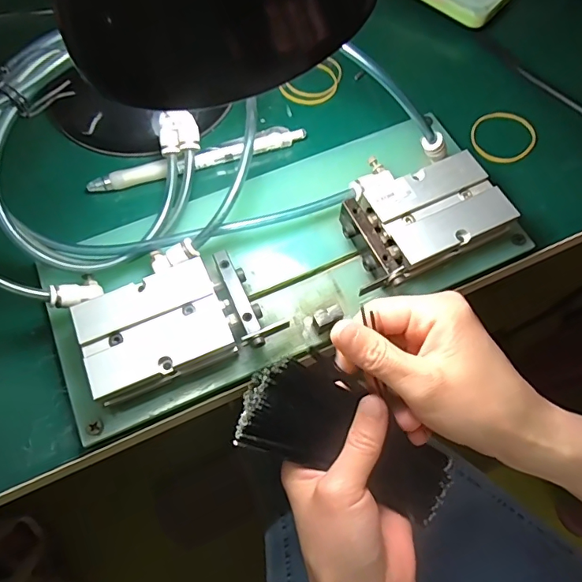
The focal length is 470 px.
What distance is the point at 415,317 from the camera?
23.6 centimetres

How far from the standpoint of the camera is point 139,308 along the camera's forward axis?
252 mm

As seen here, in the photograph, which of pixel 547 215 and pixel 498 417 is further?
pixel 547 215

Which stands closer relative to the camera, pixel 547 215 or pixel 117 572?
pixel 547 215

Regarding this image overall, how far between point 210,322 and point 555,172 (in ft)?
0.824

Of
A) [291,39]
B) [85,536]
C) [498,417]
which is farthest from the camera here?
[85,536]

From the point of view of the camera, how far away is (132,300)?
25.3 centimetres

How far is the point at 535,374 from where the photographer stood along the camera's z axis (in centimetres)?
93.6

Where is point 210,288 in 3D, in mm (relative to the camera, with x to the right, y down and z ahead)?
(-43, -1, 253)

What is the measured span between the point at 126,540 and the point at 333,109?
0.845 metres

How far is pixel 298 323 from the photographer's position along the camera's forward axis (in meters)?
0.266

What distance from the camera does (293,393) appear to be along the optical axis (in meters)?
0.246

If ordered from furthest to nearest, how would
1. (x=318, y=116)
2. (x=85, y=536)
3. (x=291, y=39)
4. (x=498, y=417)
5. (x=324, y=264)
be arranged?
1. (x=85, y=536)
2. (x=318, y=116)
3. (x=324, y=264)
4. (x=498, y=417)
5. (x=291, y=39)

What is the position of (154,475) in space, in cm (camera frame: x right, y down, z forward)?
(-26.2, 35.5, 89.8)

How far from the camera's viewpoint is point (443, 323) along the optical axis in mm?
228

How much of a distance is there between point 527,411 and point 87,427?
8.54 inches

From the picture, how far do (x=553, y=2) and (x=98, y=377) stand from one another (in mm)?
450

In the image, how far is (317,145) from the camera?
0.333 m

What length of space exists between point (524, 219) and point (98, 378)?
275 mm

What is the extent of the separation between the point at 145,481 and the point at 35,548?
0.198m

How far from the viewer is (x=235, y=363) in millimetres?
258

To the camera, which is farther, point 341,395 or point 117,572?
point 117,572

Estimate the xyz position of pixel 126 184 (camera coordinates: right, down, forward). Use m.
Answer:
(-0.108, -0.070, 0.309)
